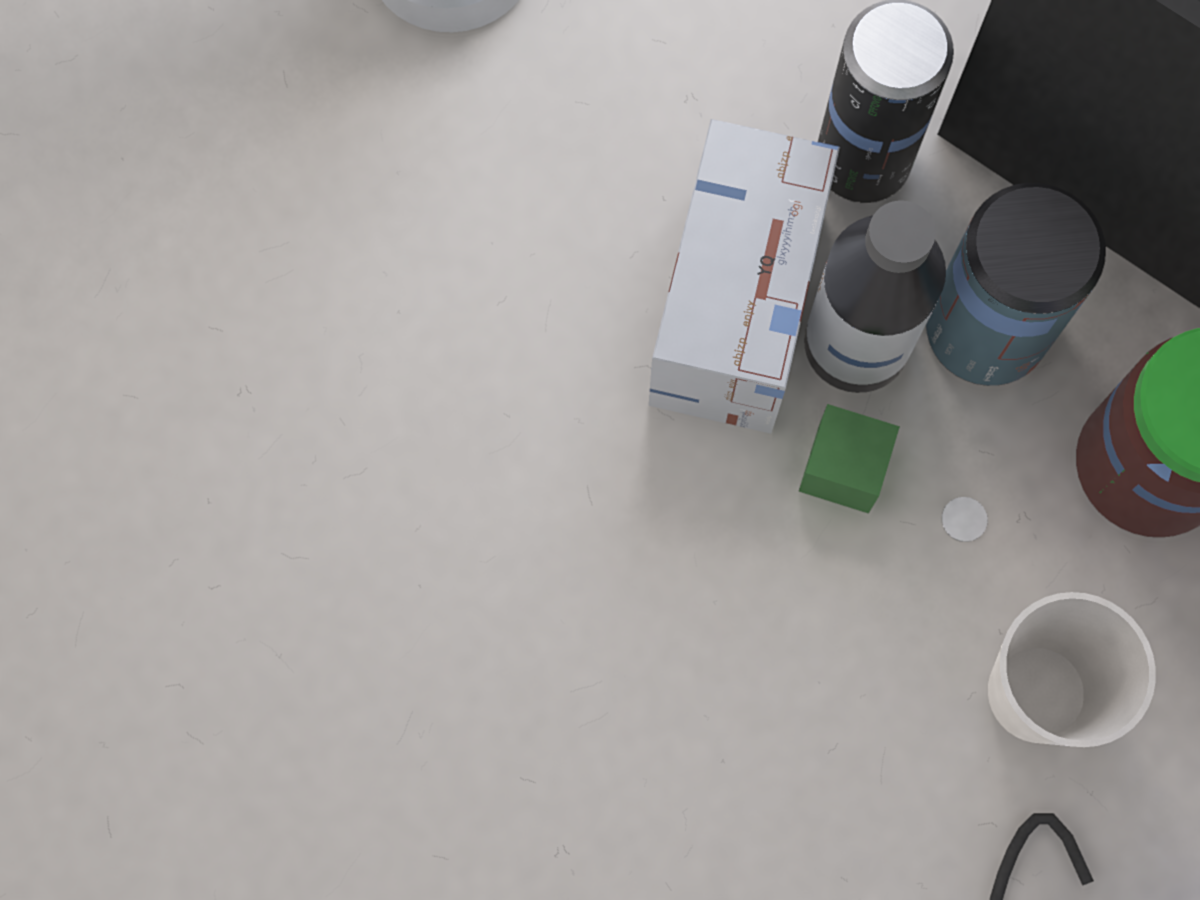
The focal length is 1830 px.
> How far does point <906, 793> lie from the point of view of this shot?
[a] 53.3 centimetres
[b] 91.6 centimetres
[b] 91.6 centimetres
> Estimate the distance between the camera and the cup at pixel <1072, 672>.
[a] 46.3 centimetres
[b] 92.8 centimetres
[b] 92.8 centimetres
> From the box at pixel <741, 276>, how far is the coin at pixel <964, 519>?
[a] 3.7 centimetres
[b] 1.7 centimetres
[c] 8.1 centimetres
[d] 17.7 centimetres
[d] 17.7 centimetres
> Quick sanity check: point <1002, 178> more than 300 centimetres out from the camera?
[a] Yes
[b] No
[b] No
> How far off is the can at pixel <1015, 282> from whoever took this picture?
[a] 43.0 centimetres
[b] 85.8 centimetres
[b] 85.8 centimetres
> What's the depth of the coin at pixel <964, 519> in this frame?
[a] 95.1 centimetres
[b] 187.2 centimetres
[a] 95.1 centimetres
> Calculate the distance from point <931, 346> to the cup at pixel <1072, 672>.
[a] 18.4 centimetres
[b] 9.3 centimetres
[a] 18.4 centimetres
